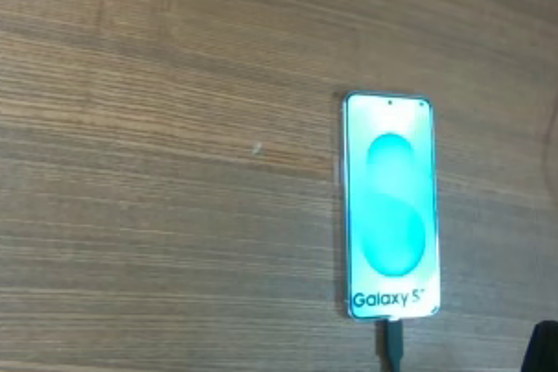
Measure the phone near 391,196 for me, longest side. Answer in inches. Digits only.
5.7

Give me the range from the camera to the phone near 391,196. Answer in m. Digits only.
0.393

